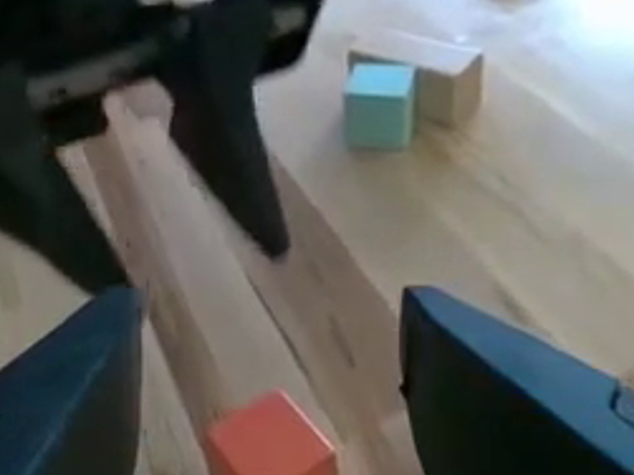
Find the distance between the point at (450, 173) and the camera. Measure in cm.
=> 38.8
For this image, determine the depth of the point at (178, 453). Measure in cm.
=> 28.1
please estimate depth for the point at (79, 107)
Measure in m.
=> 0.256
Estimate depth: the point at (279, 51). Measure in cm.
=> 30.4
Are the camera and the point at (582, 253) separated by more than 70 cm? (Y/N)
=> N
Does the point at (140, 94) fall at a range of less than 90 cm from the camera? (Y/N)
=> Y
